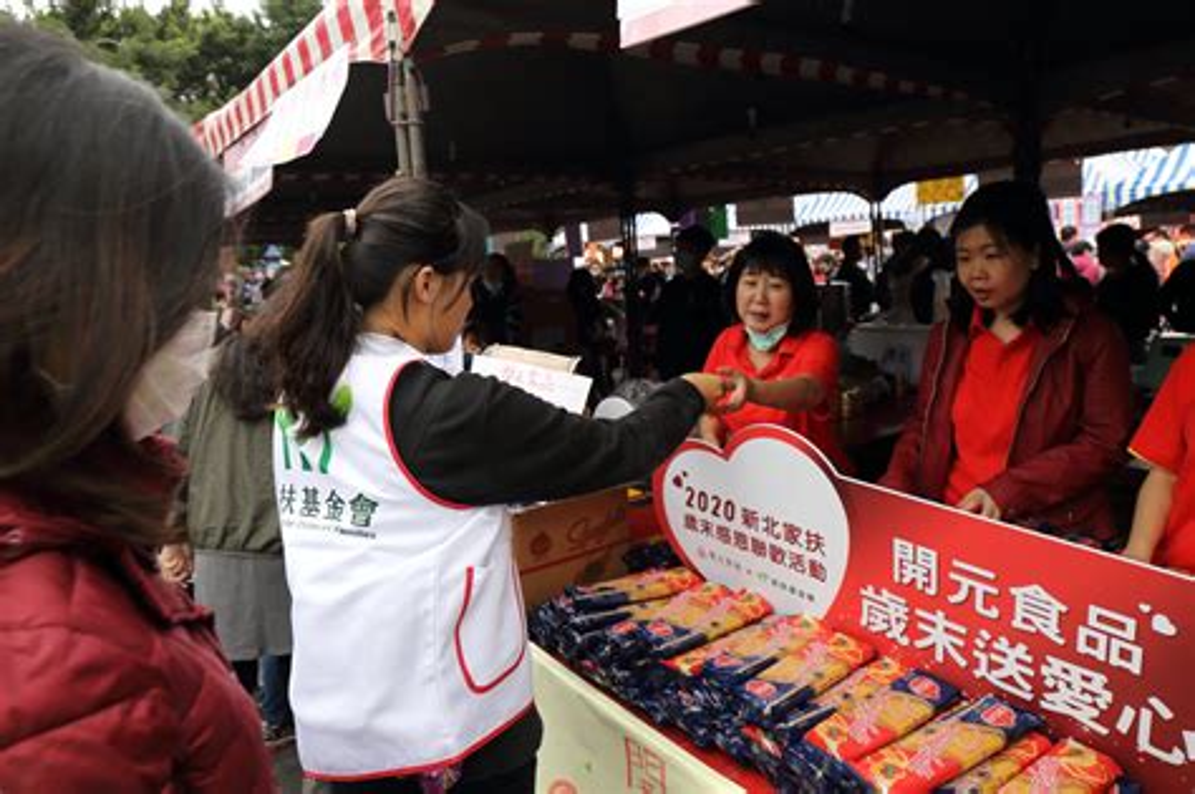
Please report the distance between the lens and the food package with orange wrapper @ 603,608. I'd say 5.5 feet.
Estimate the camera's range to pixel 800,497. Close to 5.1 feet.
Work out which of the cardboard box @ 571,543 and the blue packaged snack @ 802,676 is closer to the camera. The closer one is the blue packaged snack.
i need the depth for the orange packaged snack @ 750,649 It's roughly 5.0 feet from the lens.
